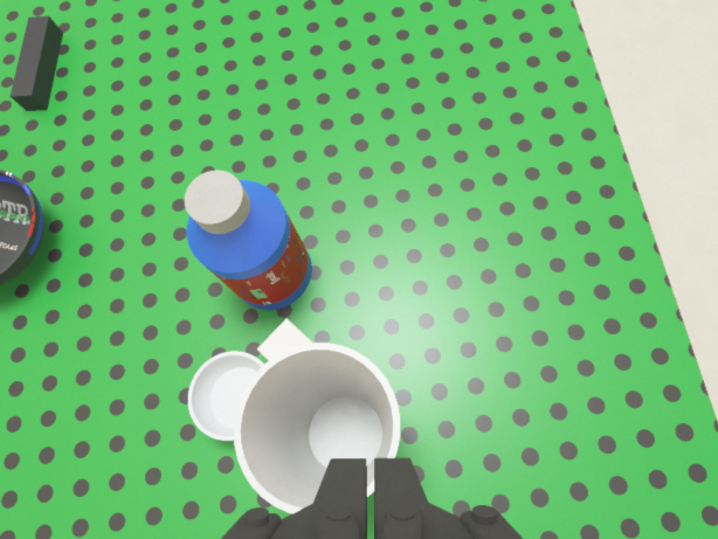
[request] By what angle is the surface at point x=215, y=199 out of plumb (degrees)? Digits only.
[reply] 90
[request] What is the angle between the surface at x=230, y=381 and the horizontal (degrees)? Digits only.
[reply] 0
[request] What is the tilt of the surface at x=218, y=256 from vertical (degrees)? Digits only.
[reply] 34
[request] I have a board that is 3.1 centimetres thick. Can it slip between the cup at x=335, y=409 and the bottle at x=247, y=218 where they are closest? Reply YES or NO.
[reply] YES
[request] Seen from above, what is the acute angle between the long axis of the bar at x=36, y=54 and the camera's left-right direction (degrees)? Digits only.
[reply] 90
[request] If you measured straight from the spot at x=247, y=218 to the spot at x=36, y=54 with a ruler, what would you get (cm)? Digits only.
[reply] 29.6
